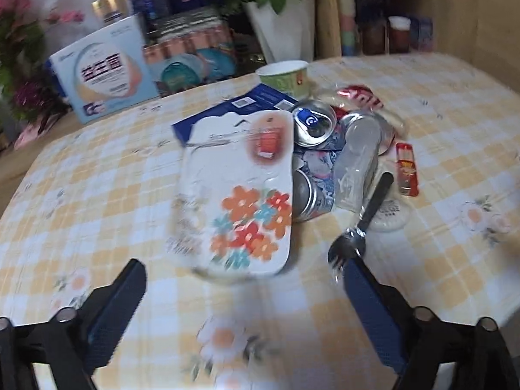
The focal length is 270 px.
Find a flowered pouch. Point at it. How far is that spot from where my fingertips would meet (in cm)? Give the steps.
Where the fingertips would meet: pixel (242, 254), depth ≈ 13.1 cm
Flowered pouch: pixel (229, 229), depth ≈ 21.8 cm
Ahead = object depth - fingertip depth = 21.8 - 13.1 = 8.7 cm
Right of the fingertips ≈ -1.1 cm
Down from the fingertips ≈ 0.1 cm
Distance = √(ahead² + right² + down²) = √(8.7² + (-1.1)² + 0.1²) = 8.8 cm
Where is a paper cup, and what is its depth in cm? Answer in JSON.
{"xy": [286, 77], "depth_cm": 37.3}
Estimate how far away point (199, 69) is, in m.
0.555
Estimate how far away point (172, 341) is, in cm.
18.1
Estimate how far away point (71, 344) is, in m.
0.052
